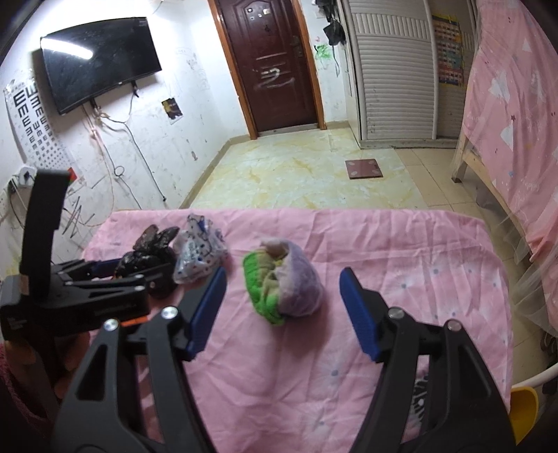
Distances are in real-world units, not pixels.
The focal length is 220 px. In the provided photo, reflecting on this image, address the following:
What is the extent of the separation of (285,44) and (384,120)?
4.409 ft

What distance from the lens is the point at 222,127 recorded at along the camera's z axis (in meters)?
2.364

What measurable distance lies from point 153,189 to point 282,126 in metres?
1.707

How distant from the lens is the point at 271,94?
2152 millimetres

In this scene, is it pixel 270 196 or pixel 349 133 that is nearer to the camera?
pixel 270 196

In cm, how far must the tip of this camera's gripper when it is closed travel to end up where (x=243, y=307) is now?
4.9

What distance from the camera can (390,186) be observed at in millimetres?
1353

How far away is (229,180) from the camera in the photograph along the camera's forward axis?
187.2 cm

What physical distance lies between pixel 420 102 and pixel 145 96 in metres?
2.202

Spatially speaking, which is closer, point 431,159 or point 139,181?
point 139,181

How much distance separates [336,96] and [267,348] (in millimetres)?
2426

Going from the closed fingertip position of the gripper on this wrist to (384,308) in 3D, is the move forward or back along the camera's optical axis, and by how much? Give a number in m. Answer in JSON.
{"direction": "back", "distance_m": 0.051}

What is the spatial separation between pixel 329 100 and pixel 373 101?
2.345 ft

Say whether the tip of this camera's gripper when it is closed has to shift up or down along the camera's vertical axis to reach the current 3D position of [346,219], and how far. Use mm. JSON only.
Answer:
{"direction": "up", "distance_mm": 37}

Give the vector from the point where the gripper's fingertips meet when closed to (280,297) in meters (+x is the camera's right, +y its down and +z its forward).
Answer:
(-0.002, 0.008, -0.013)

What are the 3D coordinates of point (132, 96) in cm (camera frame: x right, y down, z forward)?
(-102.2, -84.7, 101.0)

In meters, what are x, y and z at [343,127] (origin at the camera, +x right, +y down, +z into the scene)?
(0.695, -1.063, 2.223)

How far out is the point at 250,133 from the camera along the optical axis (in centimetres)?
243.8

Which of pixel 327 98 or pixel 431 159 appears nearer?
pixel 431 159

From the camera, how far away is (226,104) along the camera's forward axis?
2.201 metres

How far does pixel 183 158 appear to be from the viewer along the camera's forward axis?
1653 millimetres

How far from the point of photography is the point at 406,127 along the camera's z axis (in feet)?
5.111

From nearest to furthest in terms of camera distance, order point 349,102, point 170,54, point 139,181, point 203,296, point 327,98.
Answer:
point 203,296 < point 139,181 < point 170,54 < point 349,102 < point 327,98

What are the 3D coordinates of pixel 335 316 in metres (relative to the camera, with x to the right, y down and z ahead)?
(0.036, 0.065, 0.132)

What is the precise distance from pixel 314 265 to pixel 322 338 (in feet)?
0.192

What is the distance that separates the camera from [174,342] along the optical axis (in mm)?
59

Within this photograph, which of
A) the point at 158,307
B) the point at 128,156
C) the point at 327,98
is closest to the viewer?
the point at 158,307
